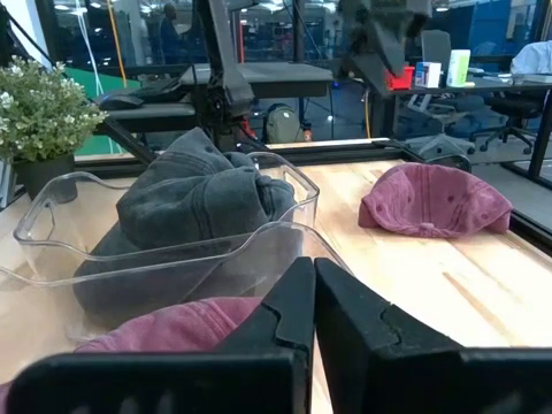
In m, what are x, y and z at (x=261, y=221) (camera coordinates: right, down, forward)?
(-0.012, 0.012, 0.315)

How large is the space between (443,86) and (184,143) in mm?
2279

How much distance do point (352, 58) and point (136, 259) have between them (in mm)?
364

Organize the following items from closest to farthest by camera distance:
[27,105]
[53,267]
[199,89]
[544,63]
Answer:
[53,267] → [27,105] → [199,89] → [544,63]

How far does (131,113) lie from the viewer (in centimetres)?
105.2

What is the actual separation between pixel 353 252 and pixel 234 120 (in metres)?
0.386

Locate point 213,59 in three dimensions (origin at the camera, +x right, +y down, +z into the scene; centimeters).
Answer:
(-11.1, -26.4, 66.7)

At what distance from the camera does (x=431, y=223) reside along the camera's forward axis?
0.486 meters

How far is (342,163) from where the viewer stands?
2.517 feet

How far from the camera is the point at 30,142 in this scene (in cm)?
52.1

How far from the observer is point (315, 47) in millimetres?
3381

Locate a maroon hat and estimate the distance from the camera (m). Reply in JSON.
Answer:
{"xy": [436, 200], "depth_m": 0.508}

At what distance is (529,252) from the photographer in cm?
43.1

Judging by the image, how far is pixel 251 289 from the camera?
336mm

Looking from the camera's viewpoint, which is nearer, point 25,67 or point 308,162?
point 25,67

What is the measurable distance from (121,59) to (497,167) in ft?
11.834

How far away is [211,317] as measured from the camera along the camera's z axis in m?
0.258

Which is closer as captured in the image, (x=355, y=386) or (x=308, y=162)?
(x=355, y=386)
